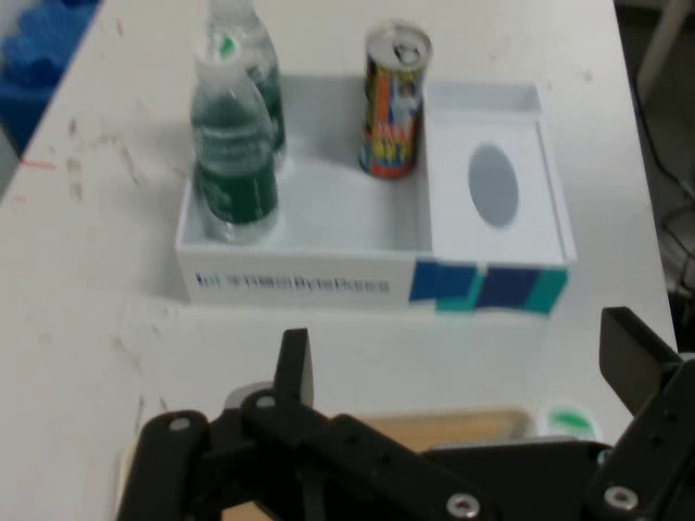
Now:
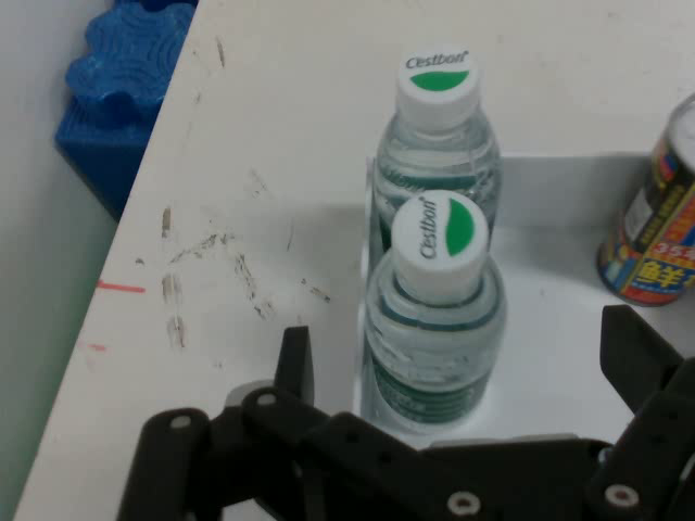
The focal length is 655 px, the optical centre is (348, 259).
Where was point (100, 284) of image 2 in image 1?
[23, 162]
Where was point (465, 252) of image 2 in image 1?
[228, 61]
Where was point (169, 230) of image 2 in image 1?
[74, 132]
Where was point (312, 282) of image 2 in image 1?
[173, 165]
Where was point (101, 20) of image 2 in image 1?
[32, 13]
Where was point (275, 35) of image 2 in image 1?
[161, 21]
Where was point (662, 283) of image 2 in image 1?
[388, 159]
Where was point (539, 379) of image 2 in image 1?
[314, 216]
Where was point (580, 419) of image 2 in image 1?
[336, 236]
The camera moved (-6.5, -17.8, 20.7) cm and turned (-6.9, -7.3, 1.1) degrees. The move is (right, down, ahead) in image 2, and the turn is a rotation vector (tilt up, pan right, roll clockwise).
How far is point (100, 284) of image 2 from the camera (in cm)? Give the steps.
In image 1: (23, 162)
Lens distortion: small
Corrected for the turn = (23, 162) rotated by (6.9, 7.3, -1.1) degrees = (113, 92)
Shift in y = 92 - 284 = -192 px
Pixels from centre = 92 - 259 = -167 px
Depth = (focal length × move down - pixels from centre × move ahead) / shift = (655 × (-17.8) - (-167) × 20.7) / (-192) = (-11659 - (-3456.9)) / (-192) = -8202.1 / (-192) = 42.7 cm
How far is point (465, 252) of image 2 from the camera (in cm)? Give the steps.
In image 1: (228, 61)
Lens distortion: small
Corrected for the turn = (228, 61) rotated by (6.9, 7.3, -1.1) degrees = (305, -23)
Shift in y = -23 - 252 = -275 px
Pixels from centre = -23 - 259 = -282 px
Depth = (focal length × move down - pixels from centre × move ahead) / shift = (655 × (-17.8) - (-282) × 20.7) / (-275) = (-11659 - (-5837.4)) / (-275) = -5821.6 / (-275) = 21.2 cm
